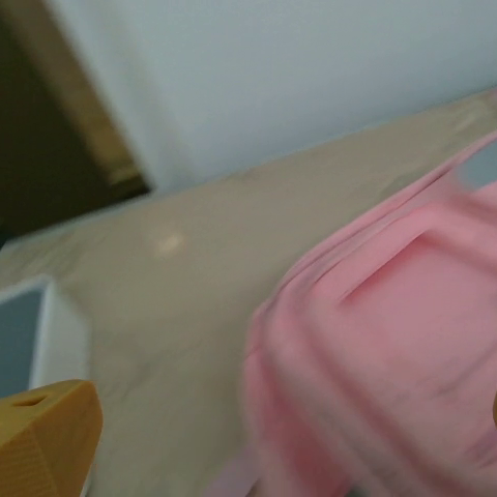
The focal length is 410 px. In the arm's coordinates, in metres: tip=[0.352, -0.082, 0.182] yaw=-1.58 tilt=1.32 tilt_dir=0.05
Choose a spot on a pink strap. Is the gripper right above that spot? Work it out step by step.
Pink strap: pixel (237, 478)
Spot straight below the gripper: below the image
Offset right in the image ≈ -0.073 m
Offset up in the image ≈ 0.044 m
Image right, in the arm's axes = (cos(yaw), sin(yaw)) = (cos(-1.58), sin(-1.58)) = (-0.009, -1.000)
Image up, in the arm's axes = (-sin(yaw), cos(yaw)) = (1.000, -0.009)
Move = offset right × image right + offset up × image up = -0.073 × (-0.009, -1.000) + 0.044 × (1.000, -0.009) = (0.045, 0.073) m
Target = tip + move = (0.352, -0.082) + (0.045, 0.073) = (0.397, -0.009) m
Distance to move = √(0.045² + 0.073²) = 0.086 m
Lined up (within 0.02 m)? 0.086 ≥ 0.02, so no
